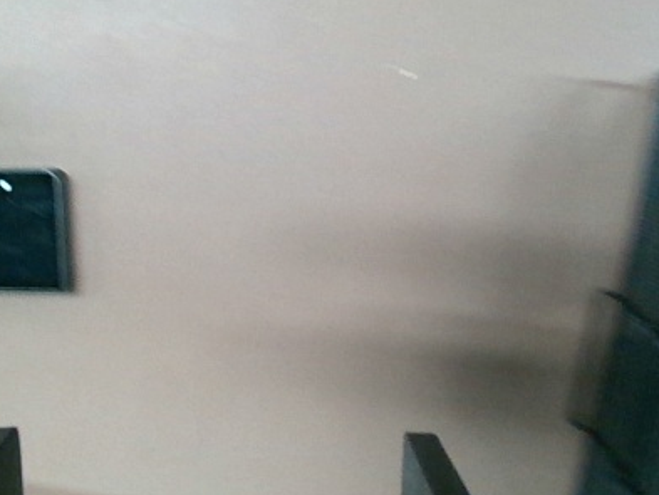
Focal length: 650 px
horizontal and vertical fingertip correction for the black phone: Left 15cm; up 3cm.
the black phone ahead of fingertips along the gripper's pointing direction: 28cm.
